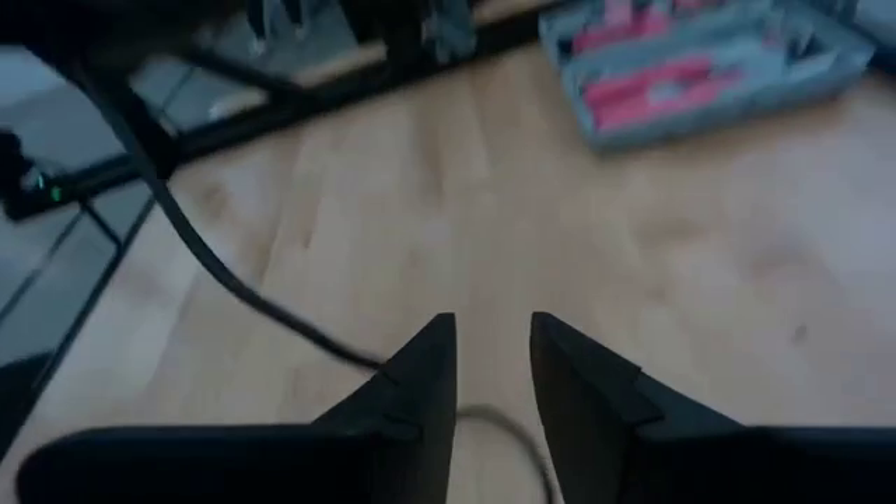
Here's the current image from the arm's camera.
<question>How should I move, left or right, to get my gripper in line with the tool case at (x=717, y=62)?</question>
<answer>right</answer>
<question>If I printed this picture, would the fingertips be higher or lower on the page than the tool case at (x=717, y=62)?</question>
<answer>lower</answer>
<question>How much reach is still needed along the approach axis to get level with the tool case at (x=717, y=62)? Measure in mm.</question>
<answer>about 317 mm</answer>
